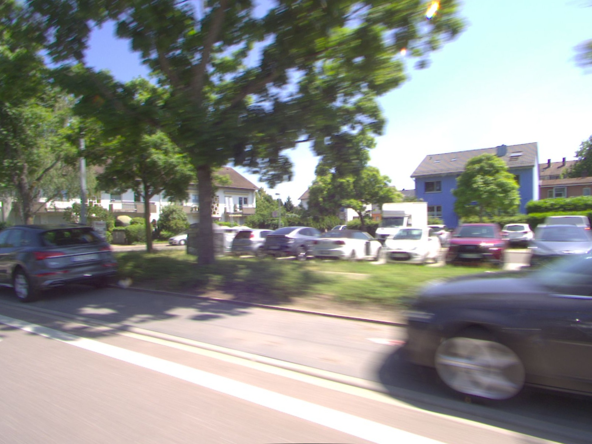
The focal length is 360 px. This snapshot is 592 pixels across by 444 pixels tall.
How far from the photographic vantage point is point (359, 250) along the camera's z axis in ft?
49.2

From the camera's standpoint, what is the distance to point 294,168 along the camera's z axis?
14815 millimetres

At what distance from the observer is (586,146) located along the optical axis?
6601 cm

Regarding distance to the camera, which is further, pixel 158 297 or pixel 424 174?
pixel 424 174

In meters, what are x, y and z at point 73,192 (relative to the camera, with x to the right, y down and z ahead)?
(-18.55, -2.33, 30.95)

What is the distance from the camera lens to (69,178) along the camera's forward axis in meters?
30.0

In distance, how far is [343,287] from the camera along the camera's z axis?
262 inches

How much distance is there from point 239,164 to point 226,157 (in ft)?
2.63

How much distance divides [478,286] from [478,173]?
96.2 feet

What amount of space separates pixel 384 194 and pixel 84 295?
90.4 feet

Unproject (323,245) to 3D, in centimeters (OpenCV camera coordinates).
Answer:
(112, 89, 1452)

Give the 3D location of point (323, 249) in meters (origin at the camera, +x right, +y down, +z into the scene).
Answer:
(1.12, 1.07, 14.44)

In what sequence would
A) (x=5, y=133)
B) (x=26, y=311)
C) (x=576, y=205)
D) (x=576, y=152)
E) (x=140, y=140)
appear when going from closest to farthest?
(x=26, y=311) < (x=140, y=140) < (x=5, y=133) < (x=576, y=205) < (x=576, y=152)

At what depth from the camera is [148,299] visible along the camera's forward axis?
786 centimetres

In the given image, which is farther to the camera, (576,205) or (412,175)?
(412,175)

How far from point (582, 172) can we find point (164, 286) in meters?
69.0

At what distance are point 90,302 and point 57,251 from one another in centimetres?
130

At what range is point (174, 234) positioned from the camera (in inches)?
1549

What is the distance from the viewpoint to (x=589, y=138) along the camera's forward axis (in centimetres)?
6538

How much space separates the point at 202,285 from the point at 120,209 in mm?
35530

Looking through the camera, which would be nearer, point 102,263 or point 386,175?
point 102,263

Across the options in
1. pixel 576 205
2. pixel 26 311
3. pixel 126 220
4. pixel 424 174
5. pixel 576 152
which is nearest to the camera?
pixel 26 311

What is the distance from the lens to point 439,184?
149ft
